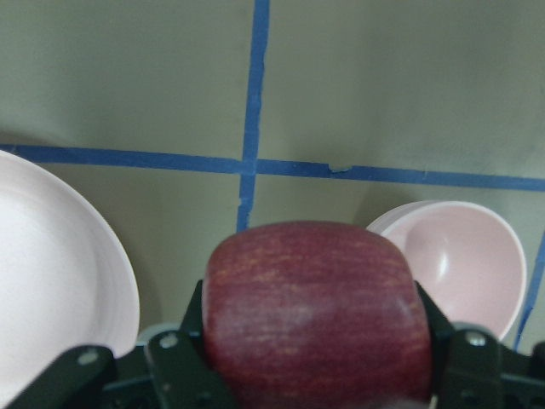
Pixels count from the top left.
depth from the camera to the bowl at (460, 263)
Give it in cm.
29.3 cm
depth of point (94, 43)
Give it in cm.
22.8 cm
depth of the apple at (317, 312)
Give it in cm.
11.2 cm
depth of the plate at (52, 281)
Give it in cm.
25.3 cm
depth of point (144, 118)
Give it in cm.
24.3 cm
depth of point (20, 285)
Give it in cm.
25.0 cm
